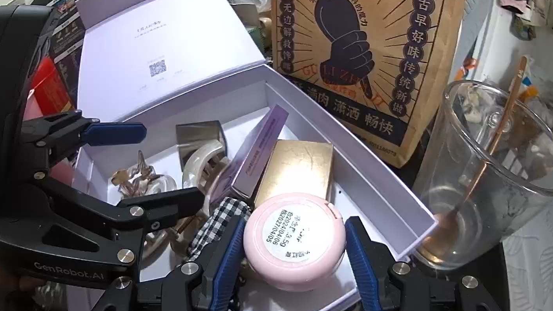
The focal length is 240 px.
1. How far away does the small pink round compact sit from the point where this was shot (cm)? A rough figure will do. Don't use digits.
ten centimetres
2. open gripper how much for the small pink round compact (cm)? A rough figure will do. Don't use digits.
five centimetres
